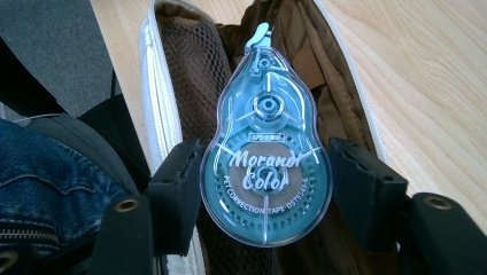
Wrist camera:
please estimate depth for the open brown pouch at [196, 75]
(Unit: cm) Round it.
15 cm.
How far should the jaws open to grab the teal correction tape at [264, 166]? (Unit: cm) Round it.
4 cm.
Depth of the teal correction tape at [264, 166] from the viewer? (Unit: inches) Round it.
3 in.
